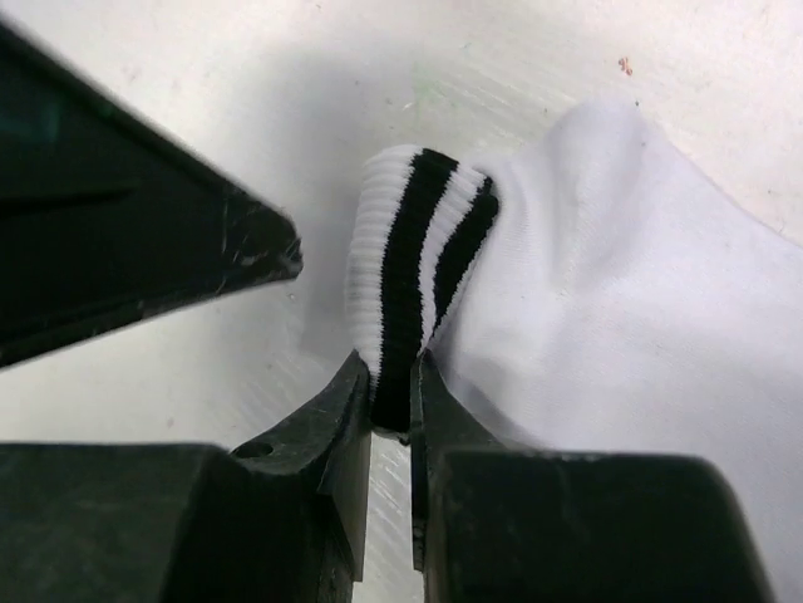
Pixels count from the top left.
- hand lateral shift for the black strip near (433, 168): Right: 0.011 metres
- sideways alignment to the sock near (428, 210): Right: 0.010 metres
- forward reach from the jaw tips to the sock near (428, 210): 0.024 metres
